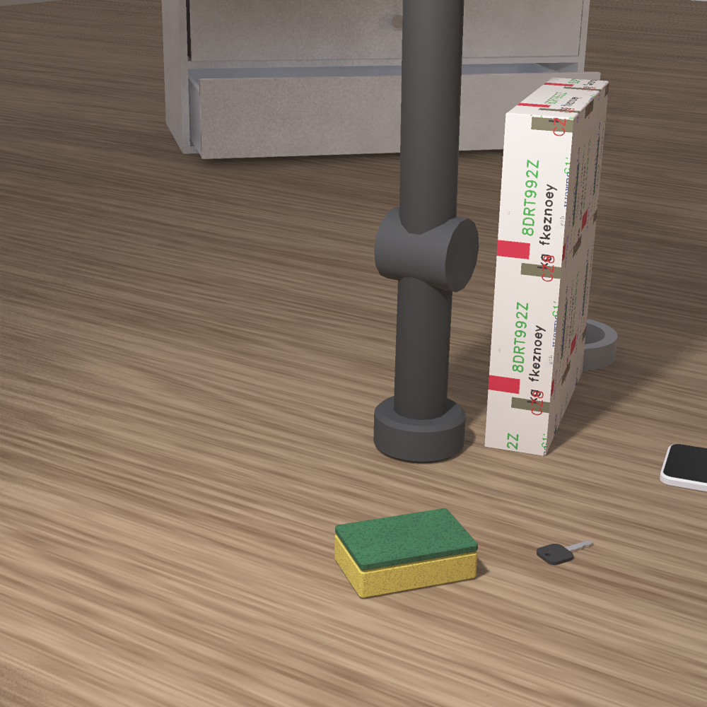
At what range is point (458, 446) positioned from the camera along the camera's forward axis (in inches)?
41.65

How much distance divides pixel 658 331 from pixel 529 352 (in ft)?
1.266

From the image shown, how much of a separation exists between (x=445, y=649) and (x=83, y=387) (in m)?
0.532

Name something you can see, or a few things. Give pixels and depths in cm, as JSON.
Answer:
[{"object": "box", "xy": [544, 260], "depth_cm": 100.6}, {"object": "key", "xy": [560, 552], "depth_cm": 90.8}]

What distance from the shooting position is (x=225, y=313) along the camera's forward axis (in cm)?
139.9

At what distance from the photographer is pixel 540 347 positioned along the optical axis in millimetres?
1033

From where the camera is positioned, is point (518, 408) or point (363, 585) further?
point (518, 408)

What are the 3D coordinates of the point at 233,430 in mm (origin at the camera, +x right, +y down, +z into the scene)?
(-108, 69, 1104)

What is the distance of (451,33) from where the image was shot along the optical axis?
0.931 metres

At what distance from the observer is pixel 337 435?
1099 mm

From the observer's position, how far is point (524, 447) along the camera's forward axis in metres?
1.069

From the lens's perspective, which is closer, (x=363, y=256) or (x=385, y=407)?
(x=385, y=407)

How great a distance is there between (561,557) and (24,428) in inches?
19.53

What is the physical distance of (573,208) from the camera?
40.33 inches

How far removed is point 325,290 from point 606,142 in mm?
1080

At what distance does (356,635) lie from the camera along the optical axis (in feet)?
2.651

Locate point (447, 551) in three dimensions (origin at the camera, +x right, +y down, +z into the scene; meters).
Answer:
(0.065, 0.139, 0.858)

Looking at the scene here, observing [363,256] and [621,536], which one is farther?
[363,256]
